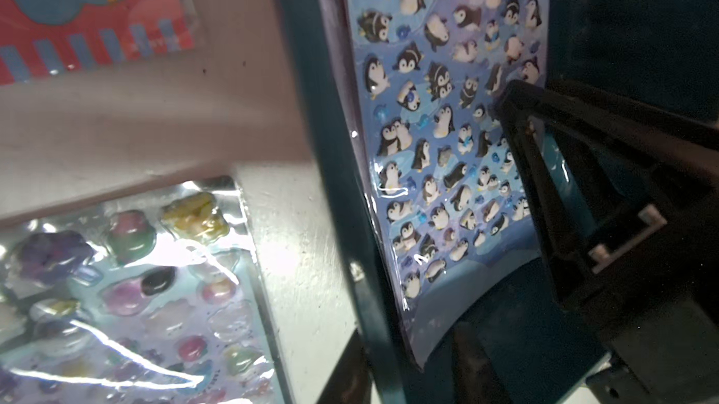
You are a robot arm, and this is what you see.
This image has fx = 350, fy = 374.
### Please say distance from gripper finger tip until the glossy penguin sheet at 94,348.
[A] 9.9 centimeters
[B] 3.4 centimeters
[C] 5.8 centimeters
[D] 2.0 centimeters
A

